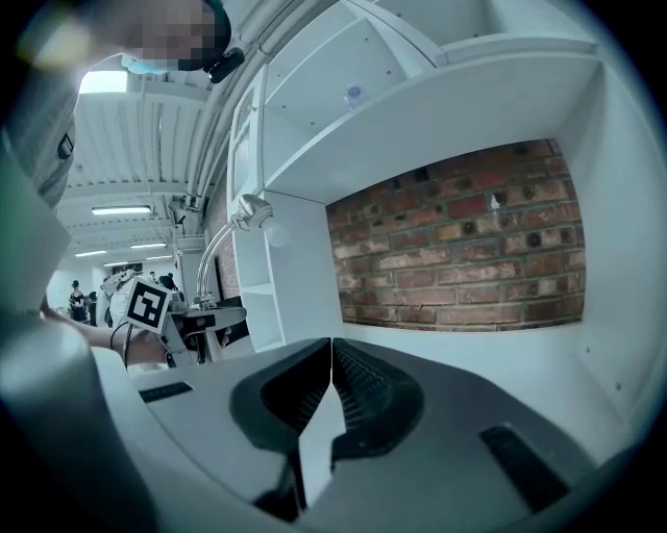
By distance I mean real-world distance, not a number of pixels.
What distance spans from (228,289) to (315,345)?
215.4cm

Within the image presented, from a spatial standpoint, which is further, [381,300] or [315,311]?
[381,300]

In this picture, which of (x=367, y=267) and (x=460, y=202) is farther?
(x=367, y=267)

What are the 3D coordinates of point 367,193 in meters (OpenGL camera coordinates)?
(0.111, 0.241, -0.494)

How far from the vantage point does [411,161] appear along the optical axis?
0.31 m

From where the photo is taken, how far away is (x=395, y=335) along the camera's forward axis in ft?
1.38

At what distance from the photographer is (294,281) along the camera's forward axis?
1.289 feet

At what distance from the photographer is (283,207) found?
0.39 m

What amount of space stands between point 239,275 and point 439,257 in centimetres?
64.9

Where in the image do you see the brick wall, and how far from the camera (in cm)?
(459, 250), 34.9 cm

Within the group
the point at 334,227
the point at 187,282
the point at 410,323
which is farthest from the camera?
the point at 187,282

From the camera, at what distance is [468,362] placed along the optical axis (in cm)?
29.3

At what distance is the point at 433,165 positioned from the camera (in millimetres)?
354

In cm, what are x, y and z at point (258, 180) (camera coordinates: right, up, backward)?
(-18.3, 20.7, -33.8)

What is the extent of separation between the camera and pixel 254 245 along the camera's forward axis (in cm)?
57.6

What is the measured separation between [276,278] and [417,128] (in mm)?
413

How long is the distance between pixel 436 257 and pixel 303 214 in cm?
39.3

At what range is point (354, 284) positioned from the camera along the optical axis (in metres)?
0.57
